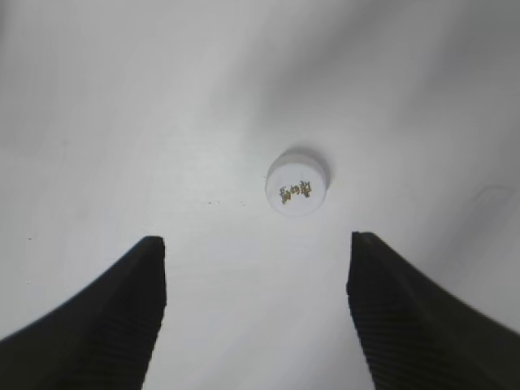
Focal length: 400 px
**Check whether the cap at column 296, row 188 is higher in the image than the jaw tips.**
yes

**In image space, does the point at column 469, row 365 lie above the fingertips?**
no

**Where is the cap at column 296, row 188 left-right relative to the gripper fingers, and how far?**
right 0.7 inches

